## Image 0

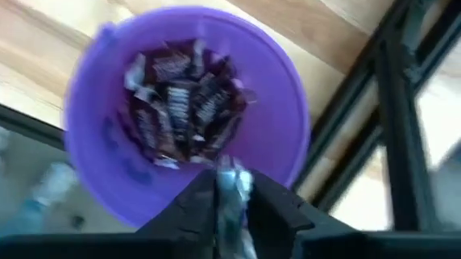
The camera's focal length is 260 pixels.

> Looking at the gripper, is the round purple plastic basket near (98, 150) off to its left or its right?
Left.
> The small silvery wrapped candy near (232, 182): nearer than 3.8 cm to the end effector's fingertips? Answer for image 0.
Yes.
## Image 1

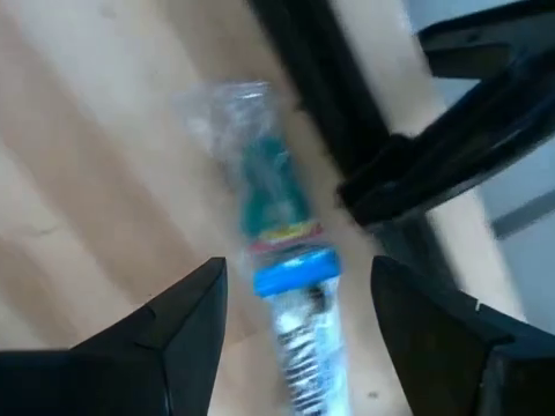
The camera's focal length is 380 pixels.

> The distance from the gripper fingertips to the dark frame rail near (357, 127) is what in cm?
4.9 cm.
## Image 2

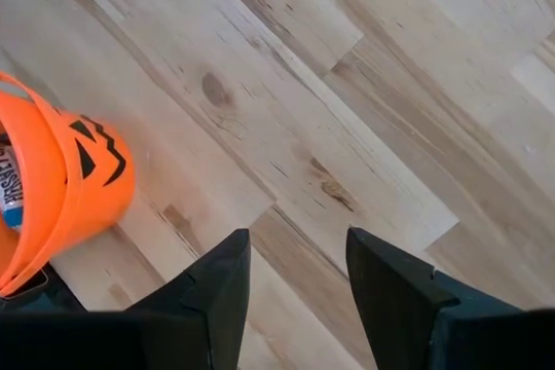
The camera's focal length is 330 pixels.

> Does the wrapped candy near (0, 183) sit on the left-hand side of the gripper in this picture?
Yes.
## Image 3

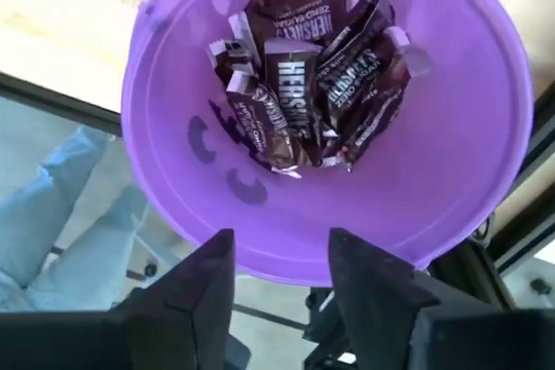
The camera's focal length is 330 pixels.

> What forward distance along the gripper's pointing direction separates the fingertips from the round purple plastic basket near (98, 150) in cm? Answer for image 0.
7.0 cm.
